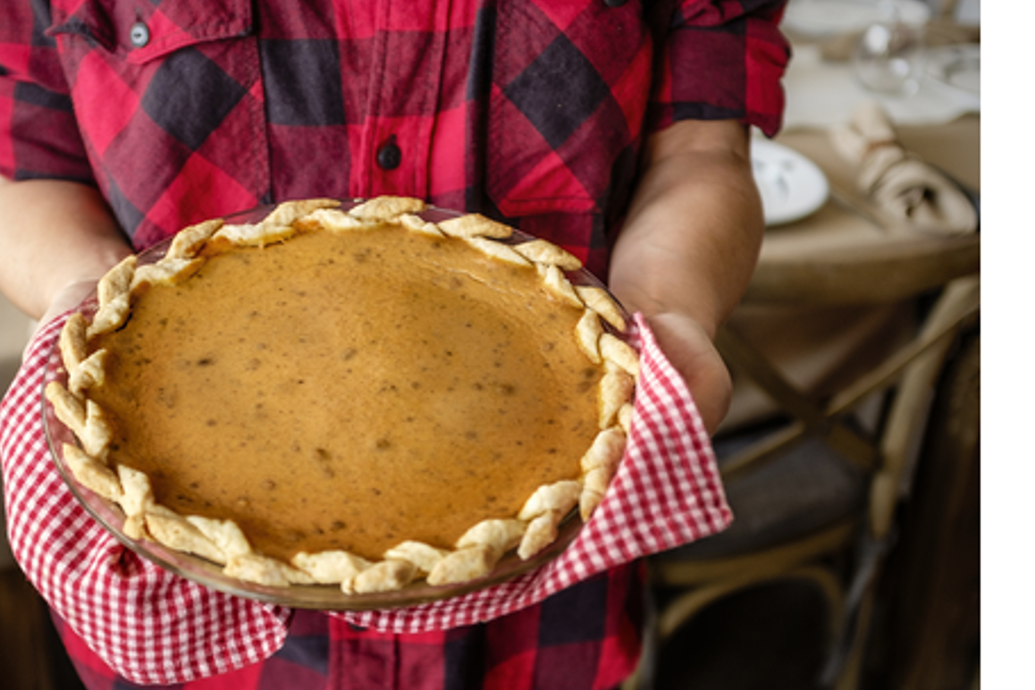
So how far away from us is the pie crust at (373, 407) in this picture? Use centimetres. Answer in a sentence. Seen from the camera, the pie crust at (373, 407) lies at a depth of 63.7 centimetres.
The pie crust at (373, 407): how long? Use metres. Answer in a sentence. The estimated length of the pie crust at (373, 407) is 0.258 metres.
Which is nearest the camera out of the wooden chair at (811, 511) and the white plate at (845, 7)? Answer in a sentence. Between the wooden chair at (811, 511) and the white plate at (845, 7), the lens is nearest to the wooden chair.
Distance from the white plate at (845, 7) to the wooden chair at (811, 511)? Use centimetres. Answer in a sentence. Between the wooden chair at (811, 511) and the white plate at (845, 7), the distance is 69.8 centimetres.
